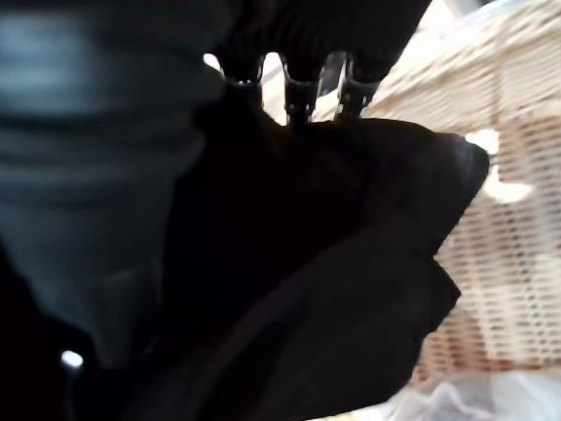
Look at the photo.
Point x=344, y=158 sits 140 millimetres from the camera.
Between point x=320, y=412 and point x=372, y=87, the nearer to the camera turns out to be point x=320, y=412.
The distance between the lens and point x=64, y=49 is 42 millimetres.
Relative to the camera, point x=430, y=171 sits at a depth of 135 millimetres.
